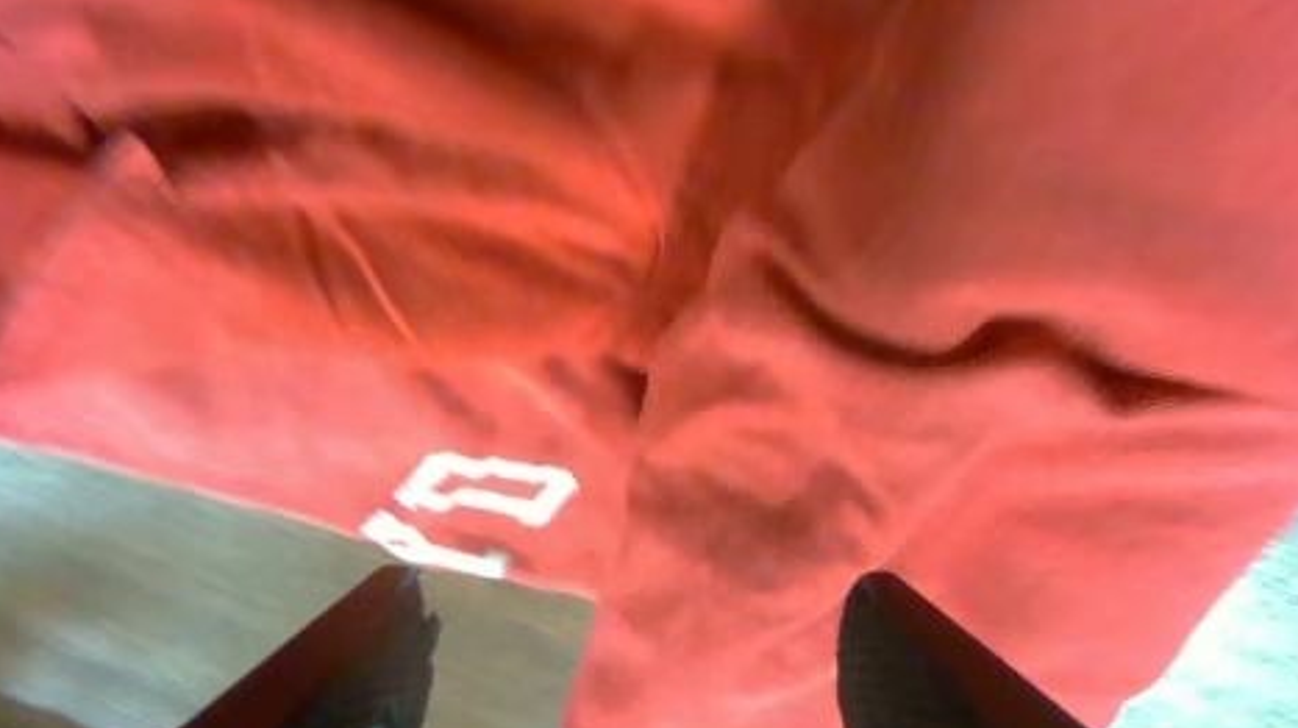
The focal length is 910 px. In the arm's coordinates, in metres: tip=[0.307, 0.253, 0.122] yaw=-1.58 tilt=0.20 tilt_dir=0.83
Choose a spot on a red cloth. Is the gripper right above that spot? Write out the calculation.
Red cloth: pixel (357, 118)
Where the gripper would land: (699, 338)
Gap right in the image ≈ -0.078 m
Gap up in the image ≈ 0.038 m
Image right, in the arm's axes = (cos(yaw), sin(yaw)) = (cos(-1.58), sin(-1.58)) = (-0.009, -1.000)
Image up, in the arm's axes = (-sin(yaw), cos(yaw)) = (1.000, -0.009)
Move = gap right × image right + gap up × image up = -0.078 × (-0.009, -1.000) + 0.038 × (1.000, -0.009) = (0.039, 0.078) m
Target = tip + move = (0.307, 0.253) + (0.039, 0.078) = (0.346, 0.331) m
Distance to move = √(0.039² + 0.078²) = 0.087 m
Lined up (within 0.02 m)? 0.087 ≥ 0.02, so no
